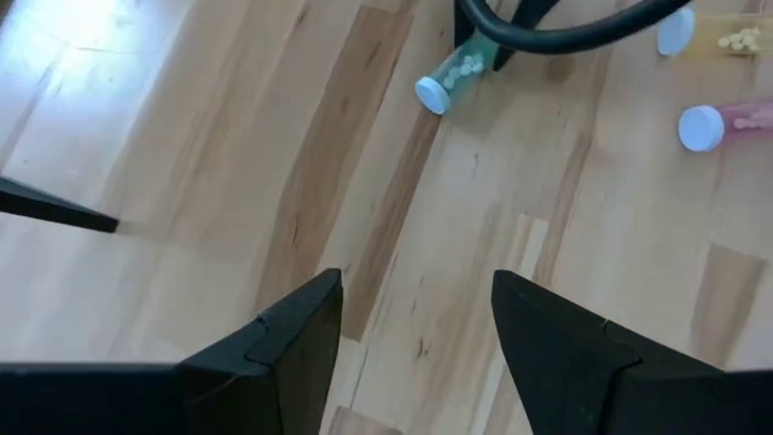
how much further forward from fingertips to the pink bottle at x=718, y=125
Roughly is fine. 13 centimetres in the pointing direction.
